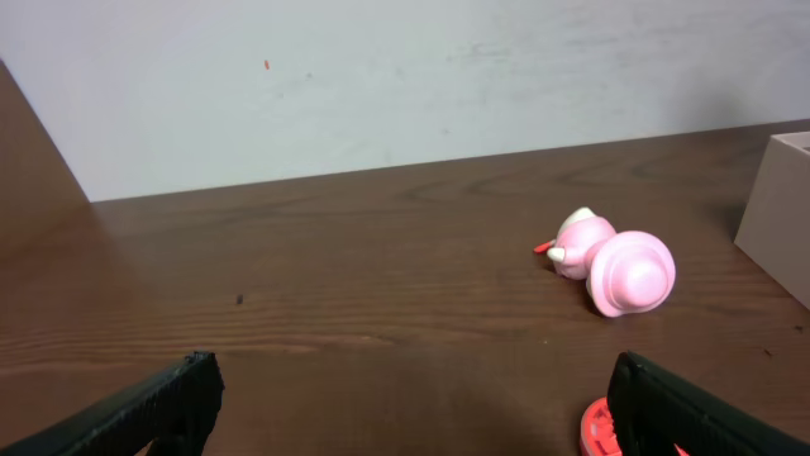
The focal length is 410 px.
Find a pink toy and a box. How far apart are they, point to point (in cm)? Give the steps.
Pink toy: pixel (625, 265), depth: about 29.3 cm
Box: pixel (775, 227), depth: about 31.7 cm
Offset in the image plane: about 13.3 cm
Depth offset = 31.7 - 29.3 = 2.4 cm
Straight-line distance = sqrt(offset in the image plane^2 + depth offset^2) = sqrt(13.3^2 + 2.4^2) = 13.5 cm
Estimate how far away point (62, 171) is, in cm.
63.6
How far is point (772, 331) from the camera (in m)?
0.29
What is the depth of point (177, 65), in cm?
55.2
